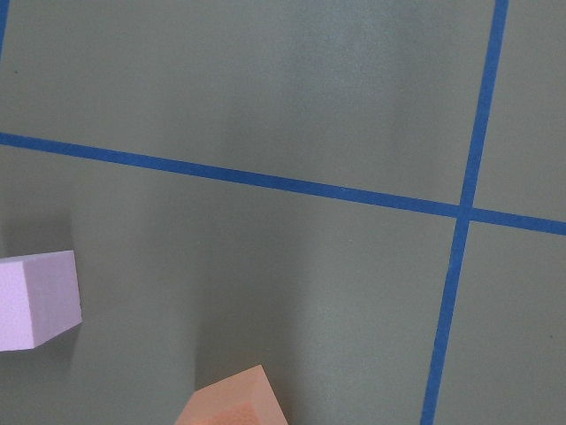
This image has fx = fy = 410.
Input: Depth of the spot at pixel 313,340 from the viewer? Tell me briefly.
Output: 327 mm, roughly.
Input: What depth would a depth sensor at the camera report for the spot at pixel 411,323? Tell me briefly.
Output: That's 321 mm.
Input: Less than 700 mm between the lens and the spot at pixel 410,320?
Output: yes
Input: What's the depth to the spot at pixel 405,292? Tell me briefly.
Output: I'd estimate 321 mm.
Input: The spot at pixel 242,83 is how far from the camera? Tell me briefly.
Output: I'd say 325 mm.
